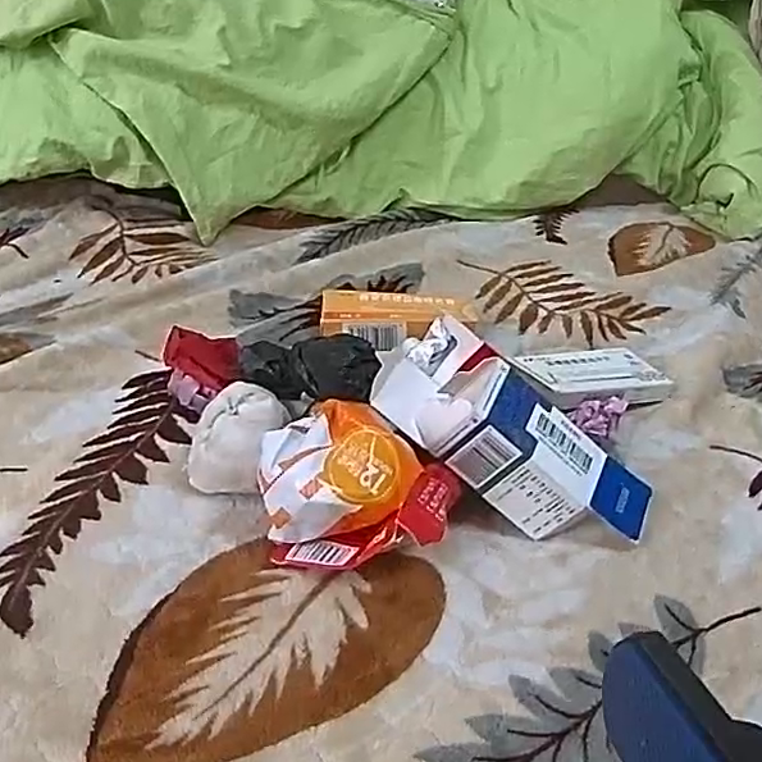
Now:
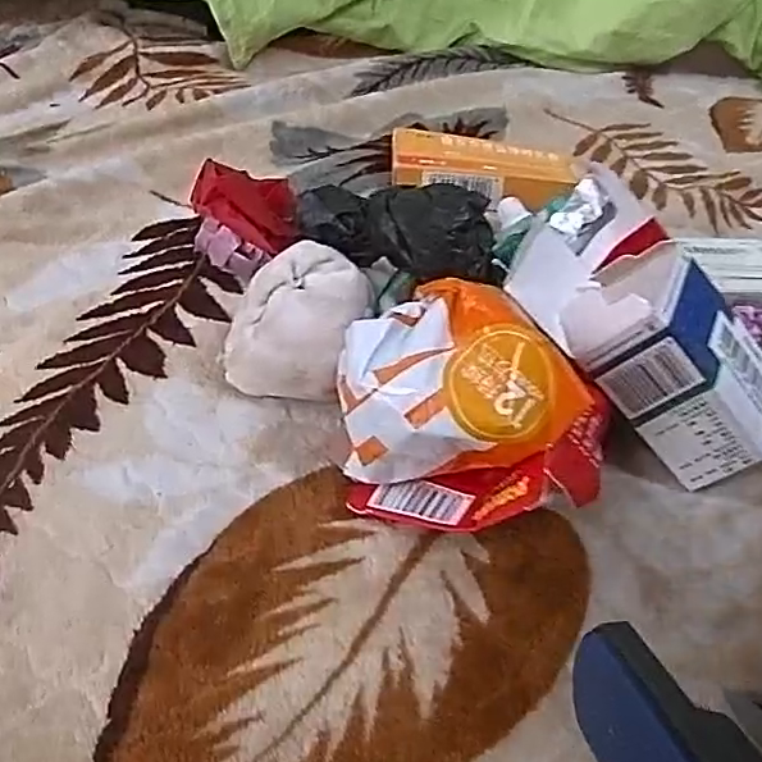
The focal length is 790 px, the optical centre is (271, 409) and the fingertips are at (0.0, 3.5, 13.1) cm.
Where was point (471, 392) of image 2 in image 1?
[343, 473]
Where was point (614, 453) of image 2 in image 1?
[469, 516]
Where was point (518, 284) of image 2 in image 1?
[380, 400]
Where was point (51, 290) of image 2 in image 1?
[63, 425]
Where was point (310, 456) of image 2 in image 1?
[248, 531]
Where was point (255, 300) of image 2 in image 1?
[205, 425]
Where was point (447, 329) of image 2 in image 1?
[328, 433]
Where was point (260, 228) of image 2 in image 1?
[214, 375]
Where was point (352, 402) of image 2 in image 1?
[266, 486]
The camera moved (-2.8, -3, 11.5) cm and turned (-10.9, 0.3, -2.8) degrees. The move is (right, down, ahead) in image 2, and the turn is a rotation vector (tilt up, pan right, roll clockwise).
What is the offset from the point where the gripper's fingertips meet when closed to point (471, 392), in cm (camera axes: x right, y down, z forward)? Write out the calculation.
In image 1: (343, 473)
Lens distortion: small
With the camera's turn undone = (343, 473) rotated by (10.9, -0.3, 2.8) degrees = (339, 326)
Disparity in x = 339 - 471 = -132 px
Pixels from centre = 339 - 271 = 68 px
Depth = (focal length * move right - pixels from centre * move ahead) / disparity = (790 * (-2.8) - 68 * 11.5) / (-132) = (-2212 - 782) / (-132) = -2994 / (-132) = 22.7 cm
Right of the camera ~ 5.9 cm
Down from the camera ~ -0.5 cm
Offset = (right, down, depth) - fingertips = (5.9, -0.5, 22.7) - (0.0, 3.5, 13.1) = (5.9, -4.0, 9.6) cm
Is that point where the fingertips would close? no
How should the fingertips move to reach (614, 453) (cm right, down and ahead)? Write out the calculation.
In image 1: (469, 516)
Lens distortion: too large to triangulate
Estimated depth ~ 27.0 cm
Right of the camera ~ 12.5 cm
Down from the camera ~ 1.6 cm
Offset = (right, down, depth) - fingertips = (12.5, 1.6, 27.0) - (0.0, 3.5, 13.1) = (12.5, -1.9, 13.9) cm
Is that point where the fingertips would close? no
